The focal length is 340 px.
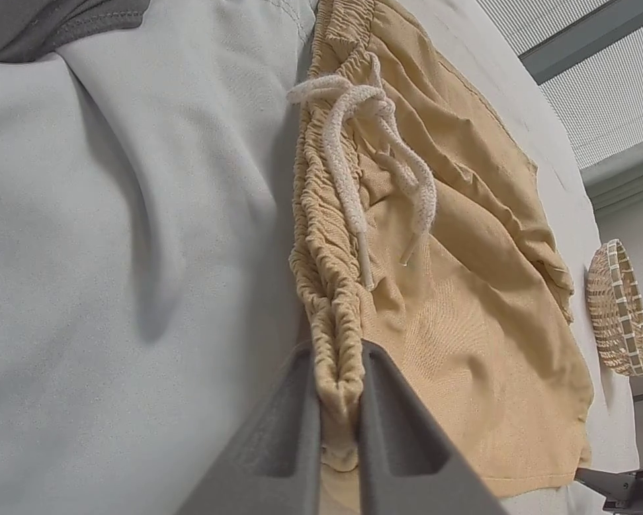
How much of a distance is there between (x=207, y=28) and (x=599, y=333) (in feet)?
2.302

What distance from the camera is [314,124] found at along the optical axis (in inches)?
4.93

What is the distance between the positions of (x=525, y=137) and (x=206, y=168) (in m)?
0.614

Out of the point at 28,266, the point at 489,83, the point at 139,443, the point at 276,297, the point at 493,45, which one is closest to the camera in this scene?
the point at 28,266

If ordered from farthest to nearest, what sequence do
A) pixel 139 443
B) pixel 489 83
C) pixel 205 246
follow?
pixel 489 83, pixel 205 246, pixel 139 443

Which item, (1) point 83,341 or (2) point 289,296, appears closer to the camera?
(1) point 83,341

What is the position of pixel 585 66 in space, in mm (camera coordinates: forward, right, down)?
(1025, 1094, -713)

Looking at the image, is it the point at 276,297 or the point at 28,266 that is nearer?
the point at 28,266

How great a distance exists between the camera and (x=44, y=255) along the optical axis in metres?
0.073

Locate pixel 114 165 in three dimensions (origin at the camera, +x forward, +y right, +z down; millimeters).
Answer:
(89, -61, -24)

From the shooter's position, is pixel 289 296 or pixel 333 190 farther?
pixel 289 296

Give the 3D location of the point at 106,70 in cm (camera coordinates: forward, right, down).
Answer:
(8.2, -6.6, -5.2)

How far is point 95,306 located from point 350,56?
15.5 centimetres

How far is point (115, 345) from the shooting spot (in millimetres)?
93

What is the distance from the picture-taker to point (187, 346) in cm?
11.0

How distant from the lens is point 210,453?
105 mm

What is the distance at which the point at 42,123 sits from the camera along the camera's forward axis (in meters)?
0.070

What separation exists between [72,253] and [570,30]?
5.442 feet

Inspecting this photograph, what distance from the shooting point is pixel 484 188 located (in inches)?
8.99

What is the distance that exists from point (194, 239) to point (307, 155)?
0.159 feet

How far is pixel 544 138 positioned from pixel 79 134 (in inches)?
36.64

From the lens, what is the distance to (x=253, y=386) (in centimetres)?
12.3

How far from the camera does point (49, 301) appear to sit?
0.245 ft
